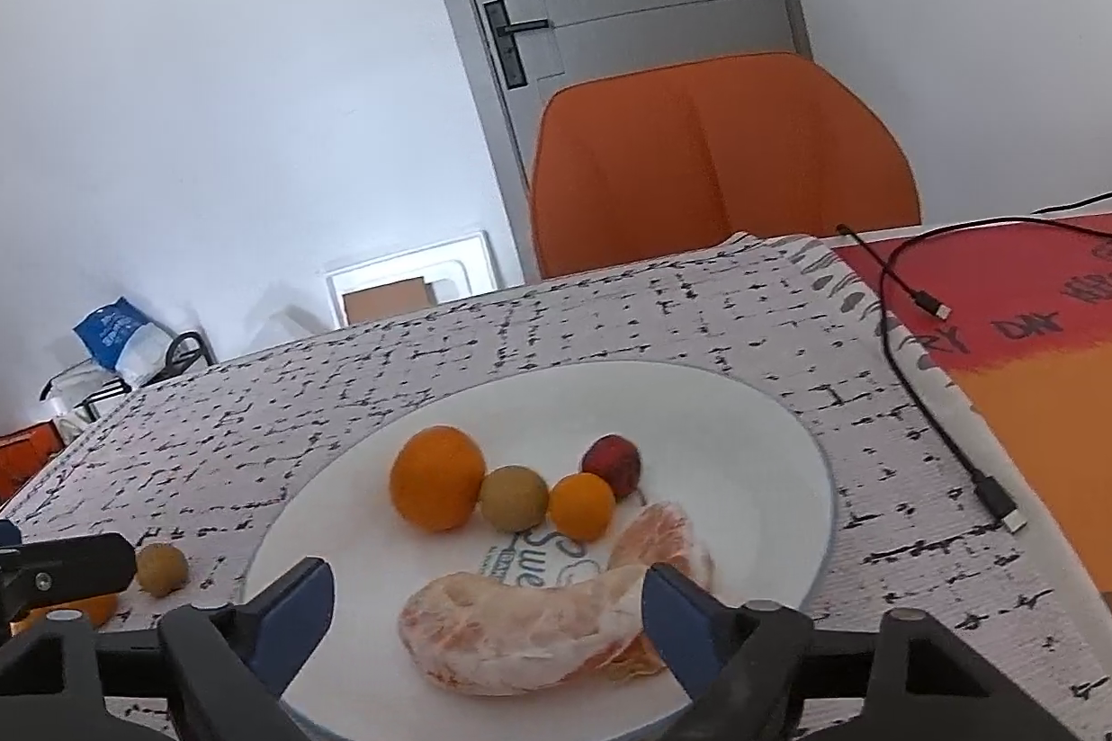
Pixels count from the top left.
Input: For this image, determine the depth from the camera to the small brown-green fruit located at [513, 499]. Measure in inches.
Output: The camera is 10 in from the small brown-green fruit located at [513, 499].
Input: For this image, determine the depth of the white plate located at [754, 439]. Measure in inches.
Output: The camera is 9 in from the white plate located at [754, 439].
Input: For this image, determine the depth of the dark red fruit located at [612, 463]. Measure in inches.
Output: The camera is 10 in from the dark red fruit located at [612, 463].
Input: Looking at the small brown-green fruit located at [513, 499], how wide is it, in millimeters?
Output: It's about 26 mm across.
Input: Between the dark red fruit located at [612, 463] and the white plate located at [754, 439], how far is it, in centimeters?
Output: Close to 6 cm.
